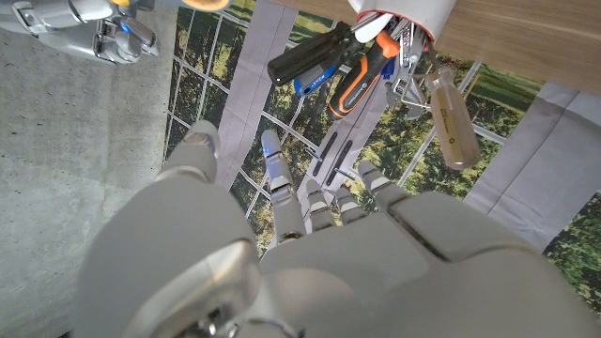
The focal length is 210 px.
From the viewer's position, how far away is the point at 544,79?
385mm

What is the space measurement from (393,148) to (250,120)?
17.77 inches

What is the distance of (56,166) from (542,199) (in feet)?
4.385

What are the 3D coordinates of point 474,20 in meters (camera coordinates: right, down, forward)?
(0.270, -0.213, 0.316)

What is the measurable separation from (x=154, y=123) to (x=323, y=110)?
2.656 ft

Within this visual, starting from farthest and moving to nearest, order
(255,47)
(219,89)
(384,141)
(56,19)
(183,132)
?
(183,132) > (219,89) > (255,47) > (384,141) > (56,19)

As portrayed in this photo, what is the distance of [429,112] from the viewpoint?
0.462 m

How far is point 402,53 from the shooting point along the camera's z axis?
26.9 centimetres

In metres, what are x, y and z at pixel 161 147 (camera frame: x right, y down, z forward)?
(-0.637, -0.112, 0.987)

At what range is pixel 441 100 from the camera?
19.4cm

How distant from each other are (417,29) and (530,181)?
15.87 inches

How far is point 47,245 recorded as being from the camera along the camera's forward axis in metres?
0.805

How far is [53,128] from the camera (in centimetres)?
67.8

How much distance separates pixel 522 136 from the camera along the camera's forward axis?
404mm

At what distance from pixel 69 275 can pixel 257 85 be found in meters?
1.129

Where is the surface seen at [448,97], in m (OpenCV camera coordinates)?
(0.140, -0.065, 0.192)

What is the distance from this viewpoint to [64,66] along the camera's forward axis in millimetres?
638

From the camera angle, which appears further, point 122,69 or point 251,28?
point 122,69

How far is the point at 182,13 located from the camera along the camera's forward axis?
30.78 inches

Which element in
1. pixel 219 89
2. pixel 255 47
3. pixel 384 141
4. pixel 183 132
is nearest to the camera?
pixel 384 141

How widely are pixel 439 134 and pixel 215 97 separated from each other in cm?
74.6

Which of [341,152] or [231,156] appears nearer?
[341,152]

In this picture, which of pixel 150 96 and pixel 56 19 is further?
pixel 150 96
